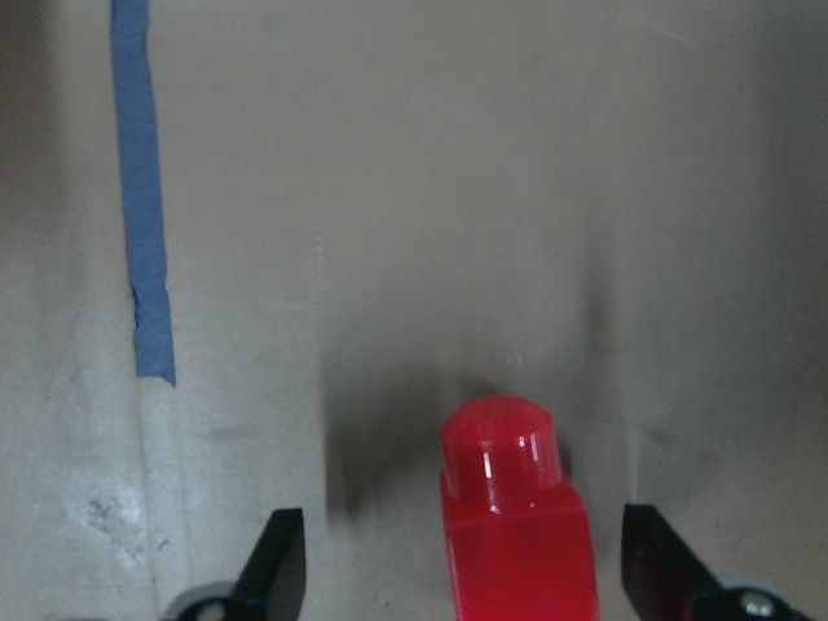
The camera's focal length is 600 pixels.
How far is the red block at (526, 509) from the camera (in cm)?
12.9
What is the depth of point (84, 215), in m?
0.15
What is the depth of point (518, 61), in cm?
15.1
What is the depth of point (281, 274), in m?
0.16
